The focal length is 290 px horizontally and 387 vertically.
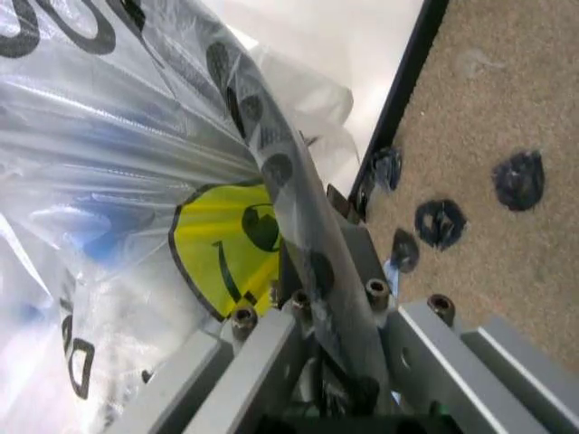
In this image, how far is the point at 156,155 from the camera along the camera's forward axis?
149mm

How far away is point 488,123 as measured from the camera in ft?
1.417

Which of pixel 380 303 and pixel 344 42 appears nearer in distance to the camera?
pixel 380 303

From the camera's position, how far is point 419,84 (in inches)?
20.68

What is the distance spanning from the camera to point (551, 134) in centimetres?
37.1

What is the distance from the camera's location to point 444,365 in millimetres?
66

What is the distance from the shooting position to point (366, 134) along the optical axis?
547 mm

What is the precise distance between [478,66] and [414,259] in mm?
251

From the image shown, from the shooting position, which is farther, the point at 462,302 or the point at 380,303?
the point at 462,302

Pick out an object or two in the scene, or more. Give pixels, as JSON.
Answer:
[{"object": "smiley", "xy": [227, 245]}]

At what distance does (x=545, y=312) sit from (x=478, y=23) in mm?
328

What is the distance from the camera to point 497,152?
1.383ft

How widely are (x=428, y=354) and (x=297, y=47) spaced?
41.5 cm

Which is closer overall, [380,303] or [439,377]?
[439,377]

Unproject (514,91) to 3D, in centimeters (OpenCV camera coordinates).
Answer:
(32.0, -13.4, 40.6)

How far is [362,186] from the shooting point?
577 mm

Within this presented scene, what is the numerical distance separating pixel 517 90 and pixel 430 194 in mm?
162

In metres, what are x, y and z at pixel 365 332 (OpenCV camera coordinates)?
(0.024, 0.025, 0.088)
